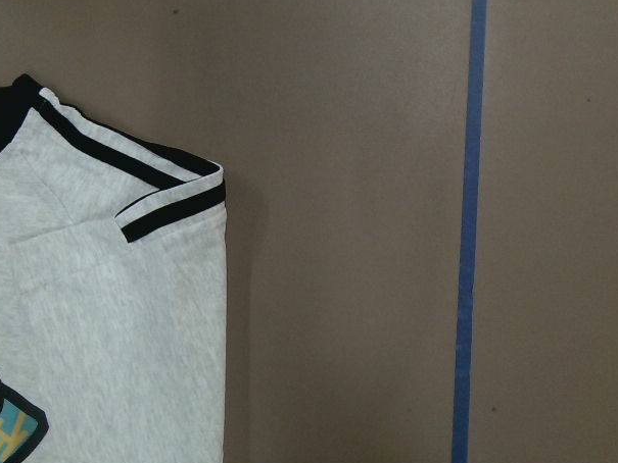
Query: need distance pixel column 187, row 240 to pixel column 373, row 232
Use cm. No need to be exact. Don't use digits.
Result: twelve centimetres
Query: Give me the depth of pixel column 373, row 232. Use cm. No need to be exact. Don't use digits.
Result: thirty-two centimetres
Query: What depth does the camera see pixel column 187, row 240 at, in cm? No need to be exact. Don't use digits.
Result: thirty centimetres
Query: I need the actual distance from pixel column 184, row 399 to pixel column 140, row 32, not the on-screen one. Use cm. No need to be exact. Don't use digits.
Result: twenty-six centimetres
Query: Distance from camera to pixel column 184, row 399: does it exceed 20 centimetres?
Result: yes
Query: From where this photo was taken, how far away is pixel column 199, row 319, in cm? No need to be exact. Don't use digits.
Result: thirty-one centimetres
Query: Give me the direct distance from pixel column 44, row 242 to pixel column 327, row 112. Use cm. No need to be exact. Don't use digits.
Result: twenty-two centimetres
